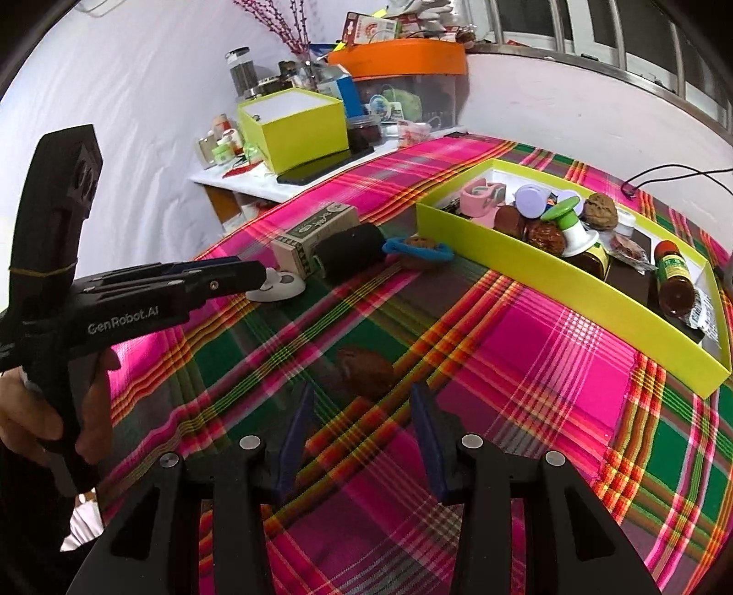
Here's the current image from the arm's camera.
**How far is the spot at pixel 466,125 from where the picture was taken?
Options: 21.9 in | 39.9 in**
21.9 in

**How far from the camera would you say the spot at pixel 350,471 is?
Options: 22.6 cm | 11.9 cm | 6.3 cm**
11.9 cm

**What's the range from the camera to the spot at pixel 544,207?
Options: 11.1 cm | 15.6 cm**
15.6 cm

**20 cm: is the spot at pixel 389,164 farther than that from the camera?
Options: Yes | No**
Yes

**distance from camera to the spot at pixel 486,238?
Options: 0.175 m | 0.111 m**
0.175 m

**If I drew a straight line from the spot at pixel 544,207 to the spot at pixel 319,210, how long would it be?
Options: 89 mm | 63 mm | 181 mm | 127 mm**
181 mm

